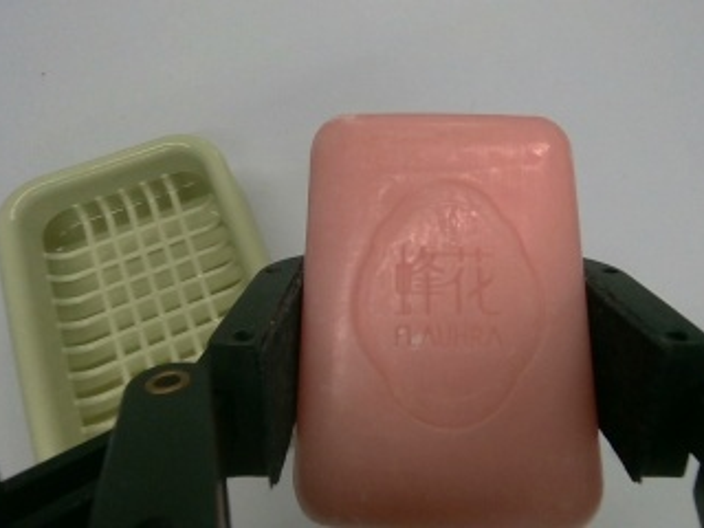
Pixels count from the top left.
### Calculate the distance from the surface at x=529, y=161 to the surface at x=410, y=82.
Options: 0.38 m | 0.08 m | 0.04 m | 0.17 m
0.17 m

### Along the viewing direction, how far away is the surface at x=119, y=315?
Options: 0.09 m | 0.18 m | 0.04 m
0.18 m

### Distance of the surface at x=311, y=67 from the lens?
Options: 0.17 m | 0.24 m | 0.12 m | 0.08 m
0.24 m

### So how far away from us is the surface at x=467, y=86 in this picture?
Options: 0.24 m | 0.13 m | 0.07 m
0.24 m

### So how far is the surface at x=482, y=427 from the surface at x=311, y=67?
Options: 0.14 m | 0.22 m
0.22 m

### Tell me the distance from the viewpoint to the surface at x=97, y=212.
Options: 0.36 m | 0.67 m | 0.19 m
0.19 m

### Which of the surface at x=410, y=82 and the surface at x=529, y=161 is the camera farther from?
Options: the surface at x=410, y=82 | the surface at x=529, y=161
the surface at x=410, y=82

